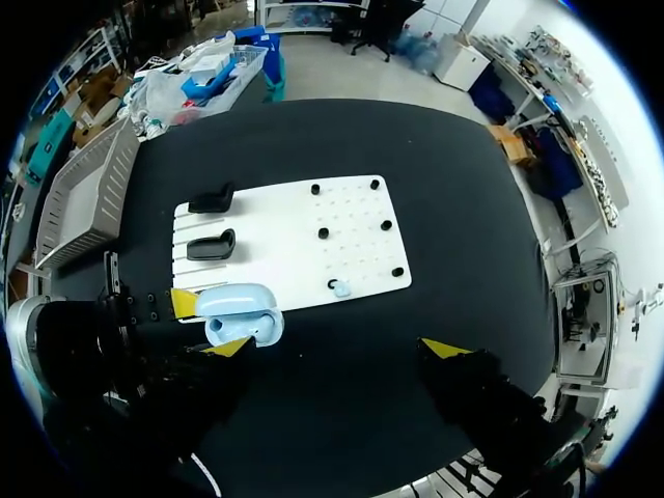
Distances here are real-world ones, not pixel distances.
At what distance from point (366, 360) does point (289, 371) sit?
0.093 meters

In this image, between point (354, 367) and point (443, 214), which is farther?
point (443, 214)

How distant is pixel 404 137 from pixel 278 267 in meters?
0.305

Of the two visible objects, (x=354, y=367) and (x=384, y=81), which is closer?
(x=354, y=367)

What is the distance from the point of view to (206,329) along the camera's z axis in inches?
4.42

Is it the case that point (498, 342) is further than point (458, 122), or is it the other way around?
point (458, 122)

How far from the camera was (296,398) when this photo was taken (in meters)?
0.222

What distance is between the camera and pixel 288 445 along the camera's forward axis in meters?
0.204

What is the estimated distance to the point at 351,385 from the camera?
0.235m

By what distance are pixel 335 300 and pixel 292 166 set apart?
0.632 feet

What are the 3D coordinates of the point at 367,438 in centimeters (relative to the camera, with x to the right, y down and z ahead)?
(4.2, 23.9, 22.0)

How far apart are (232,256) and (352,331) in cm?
16.7

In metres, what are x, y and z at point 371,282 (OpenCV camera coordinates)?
(0.042, 0.026, 0.258)

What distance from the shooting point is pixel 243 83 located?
1.467 ft

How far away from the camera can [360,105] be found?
13.27 inches

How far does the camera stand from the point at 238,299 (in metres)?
0.103

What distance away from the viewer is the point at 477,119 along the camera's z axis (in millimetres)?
1611

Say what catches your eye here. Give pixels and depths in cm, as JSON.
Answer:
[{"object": "light blue earbud", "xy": [341, 289], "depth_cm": 21.7}]
